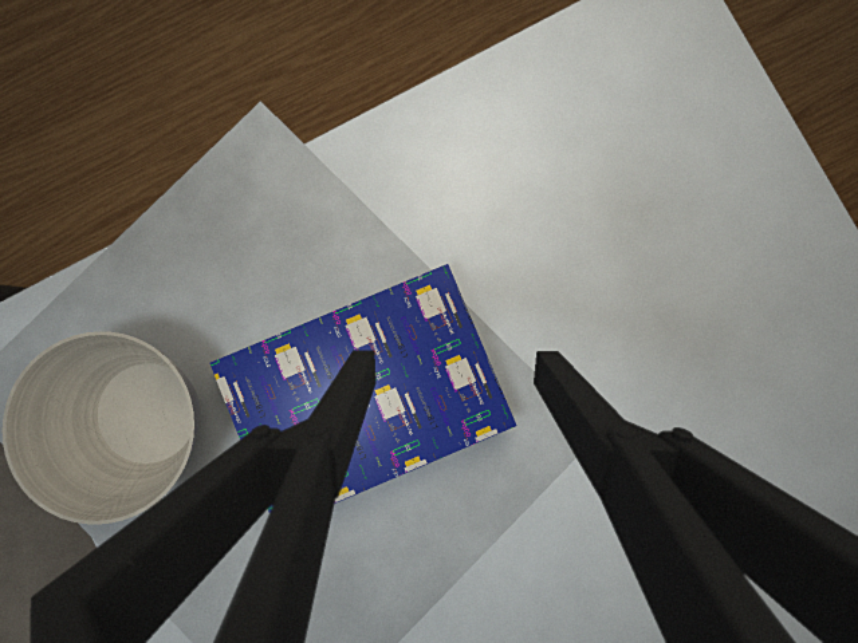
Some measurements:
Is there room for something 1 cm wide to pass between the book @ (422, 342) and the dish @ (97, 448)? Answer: Yep
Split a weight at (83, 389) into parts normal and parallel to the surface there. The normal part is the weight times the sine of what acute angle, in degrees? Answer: 31°
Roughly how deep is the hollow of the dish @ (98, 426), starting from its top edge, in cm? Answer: 5 cm
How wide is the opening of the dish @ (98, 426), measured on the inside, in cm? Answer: 14 cm
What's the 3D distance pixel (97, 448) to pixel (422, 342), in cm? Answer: 30 cm
